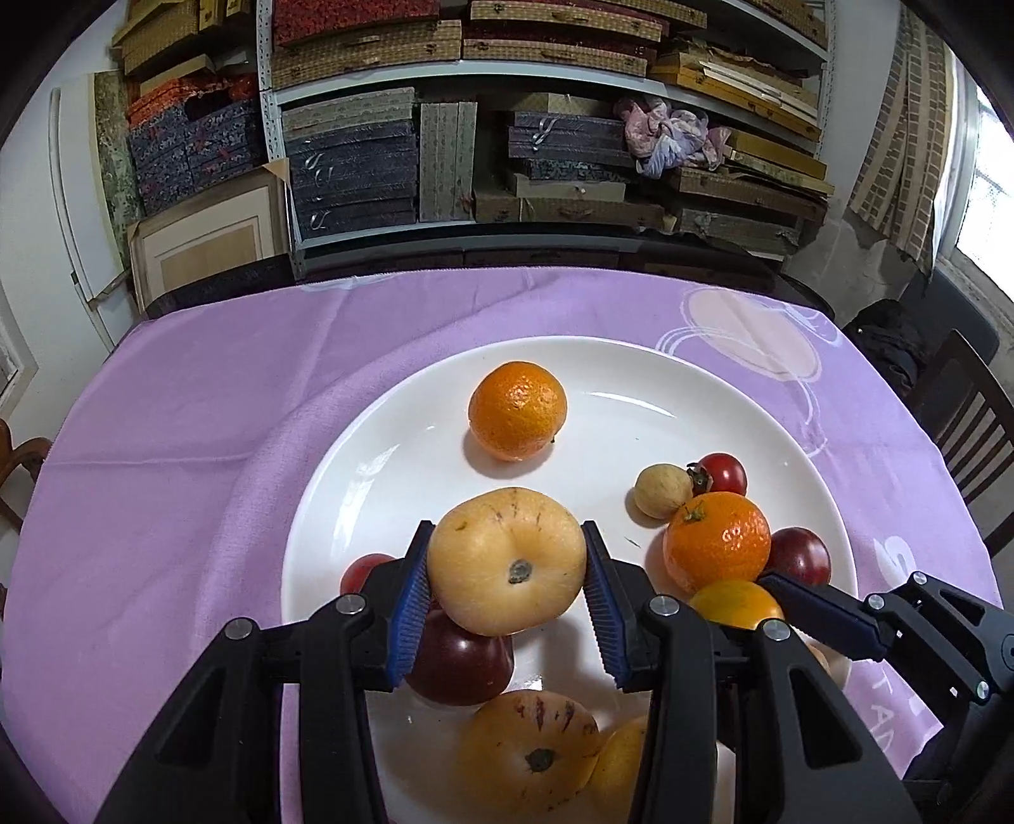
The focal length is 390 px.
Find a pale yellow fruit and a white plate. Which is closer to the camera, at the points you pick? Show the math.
Pale yellow fruit: pixel (505, 559), depth ≈ 9.6 cm
White plate: pixel (406, 461), depth ≈ 18.7 cm
Depths: 9.6 < 18.7
Answer: pale yellow fruit
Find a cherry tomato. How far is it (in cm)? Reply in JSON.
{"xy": [353, 573], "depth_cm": 12.8}
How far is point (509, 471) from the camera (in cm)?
19.6
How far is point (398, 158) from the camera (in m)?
0.897
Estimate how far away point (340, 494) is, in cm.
15.8
